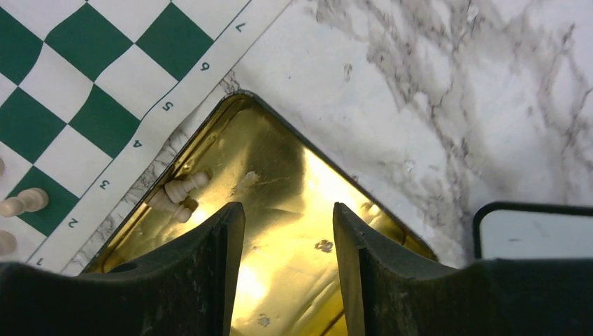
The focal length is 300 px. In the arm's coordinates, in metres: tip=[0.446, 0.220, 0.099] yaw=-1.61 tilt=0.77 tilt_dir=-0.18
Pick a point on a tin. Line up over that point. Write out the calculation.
Tin: at (294, 175)
Going straight down, the gripper lands at: (278, 184)
Offset right in the image ≈ 0.012 m
Offset up in the image ≈ 0.006 m
Image right, in the arm's axes = (cos(yaw), sin(yaw)) = (cos(-1.61), sin(-1.61)) = (-0.039, -0.999)
Image up, in the arm's axes = (-sin(yaw), cos(yaw)) = (0.999, -0.039)
Move = offset right × image right + offset up × image up = 0.012 × (-0.039, -0.999) + 0.006 × (0.999, -0.039) = (0.006, -0.012) m
Target = tip + move = (0.446, 0.220) + (0.006, -0.012) = (0.452, 0.208) m
Length of the move = √(0.006² + (-0.012)²) = 0.013 m
Already lined up (within 0.02 m)? 0.013 < 0.02, so yes
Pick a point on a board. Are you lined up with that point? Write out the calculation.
Board: at (77, 84)
Going straight down, the gripper lands at: (278, 184)
Offset right in the image ≈ -0.132 m
Offset up in the image ≈ 0.072 m
Image right, in the arm's axes = (cos(yaw), sin(yaw)) = (cos(-1.61), sin(-1.61)) = (-0.039, -0.999)
Image up, in the arm's axes = (-sin(yaw), cos(yaw)) = (0.999, -0.039)
Move = offset right × image right + offset up × image up = -0.132 × (-0.039, -0.999) + 0.072 × (0.999, -0.039) = (0.077, 0.129) m
Target = tip + move = (0.446, 0.220) + (0.077, 0.129) = (0.523, 0.349) m
Length of the move = √(0.077² + 0.129²) = 0.150 m
Lined up (within 0.02 m)? 0.150 ≥ 0.02, so no
